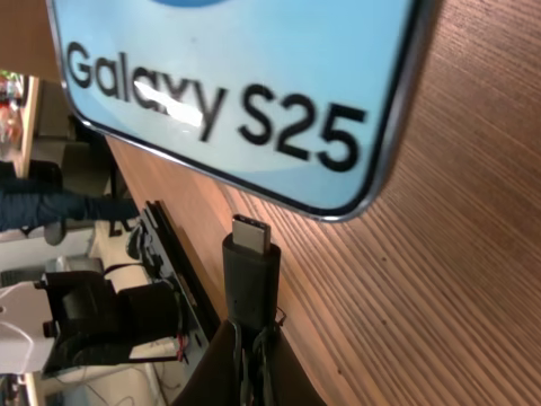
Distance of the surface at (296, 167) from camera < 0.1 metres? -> yes
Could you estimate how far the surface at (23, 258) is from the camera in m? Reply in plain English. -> 2.909 metres.
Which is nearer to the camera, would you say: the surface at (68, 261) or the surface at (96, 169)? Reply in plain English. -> The surface at (96, 169), it seems.
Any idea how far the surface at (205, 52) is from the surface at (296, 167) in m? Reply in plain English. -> Just about 0.021 metres.
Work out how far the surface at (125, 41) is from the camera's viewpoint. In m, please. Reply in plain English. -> Depth: 0.060 metres.
